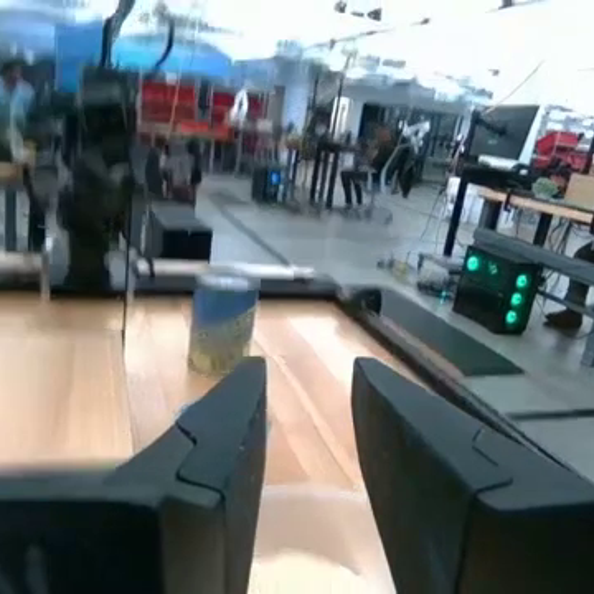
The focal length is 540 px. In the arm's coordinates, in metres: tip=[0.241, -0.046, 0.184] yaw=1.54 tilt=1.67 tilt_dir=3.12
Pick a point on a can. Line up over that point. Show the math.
Can: at (225, 291)
Going straight down, the gripper lands: below the picture
Gap right in the picture ≈ -0.035 m
Gap up in the picture ≈ 0.415 m
Picture right, in the arm's axes = (cos(yaw), sin(yaw)) = (cos(1.54), sin(1.54)) = (0.031, 1.000)
Picture up, in the arm's axes = (-sin(yaw), cos(yaw)) = (-1.000, 0.031)
Move = gap right × picture right + gap up × picture up = -0.035 × (0.031, 1.000) + 0.415 × (-1.000, 0.031) = (-0.416, -0.022) m
New position = tip + move = (0.241, -0.046) + (-0.416, -0.022) = (-0.175, -0.068) m
Distance to move = √((-0.416)² + (-0.022)²) = 0.417 m
Lined up before the move (within 0.02 m)? 0.417 ≥ 0.02, so no
